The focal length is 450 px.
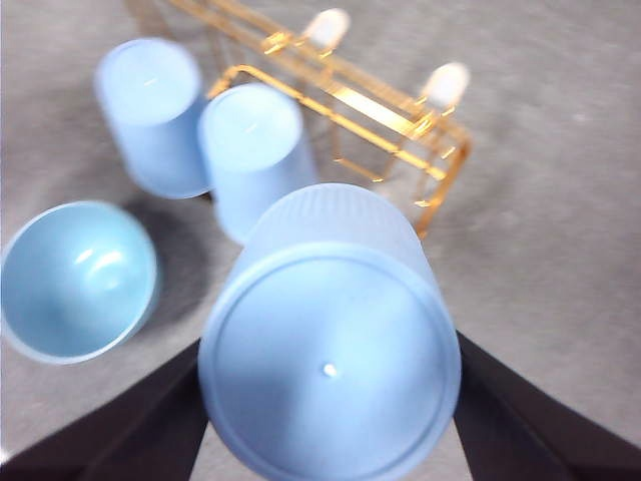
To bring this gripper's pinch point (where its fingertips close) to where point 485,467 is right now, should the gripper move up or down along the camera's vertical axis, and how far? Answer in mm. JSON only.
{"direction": "down", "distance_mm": 18}

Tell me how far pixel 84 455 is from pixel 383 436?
5.7 cm

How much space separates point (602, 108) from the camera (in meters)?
0.403

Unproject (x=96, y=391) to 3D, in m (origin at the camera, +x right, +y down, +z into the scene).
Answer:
(-0.186, 0.122, 0.365)

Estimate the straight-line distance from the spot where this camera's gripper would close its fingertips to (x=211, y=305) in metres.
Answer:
0.275

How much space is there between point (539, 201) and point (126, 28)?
42.3 cm

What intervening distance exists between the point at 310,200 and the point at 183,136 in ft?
0.615

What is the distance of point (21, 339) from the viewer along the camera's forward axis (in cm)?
32.4

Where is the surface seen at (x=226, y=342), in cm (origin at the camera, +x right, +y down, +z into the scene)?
(-2.1, 2.1, 9.3)

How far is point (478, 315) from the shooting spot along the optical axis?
36.5 centimetres

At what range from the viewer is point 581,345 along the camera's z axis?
0.355 m

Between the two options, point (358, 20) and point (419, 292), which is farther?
point (358, 20)

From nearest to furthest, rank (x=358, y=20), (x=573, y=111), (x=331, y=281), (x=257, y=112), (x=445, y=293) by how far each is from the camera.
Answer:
(x=331, y=281), (x=257, y=112), (x=445, y=293), (x=573, y=111), (x=358, y=20)

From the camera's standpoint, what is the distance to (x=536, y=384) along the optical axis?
0.350 meters

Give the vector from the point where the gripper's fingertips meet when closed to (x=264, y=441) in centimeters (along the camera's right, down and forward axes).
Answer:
(-1.5, 1.3, -2.7)

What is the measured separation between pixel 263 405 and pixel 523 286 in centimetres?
32.3

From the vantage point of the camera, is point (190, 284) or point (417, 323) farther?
point (190, 284)

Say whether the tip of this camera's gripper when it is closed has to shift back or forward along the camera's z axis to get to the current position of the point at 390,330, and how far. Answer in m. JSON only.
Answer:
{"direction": "back", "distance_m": 0.031}

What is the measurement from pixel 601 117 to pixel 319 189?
0.372 metres

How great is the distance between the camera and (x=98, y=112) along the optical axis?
429 millimetres

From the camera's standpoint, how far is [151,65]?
0.269 m

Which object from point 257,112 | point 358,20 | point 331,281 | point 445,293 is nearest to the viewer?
point 331,281

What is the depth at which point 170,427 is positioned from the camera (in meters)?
0.092

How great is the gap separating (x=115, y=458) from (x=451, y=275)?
1.083 ft

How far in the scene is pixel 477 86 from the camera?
41.4cm

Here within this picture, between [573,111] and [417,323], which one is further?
[573,111]

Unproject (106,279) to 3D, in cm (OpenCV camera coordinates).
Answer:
(-18.5, 3.3, 37.9)
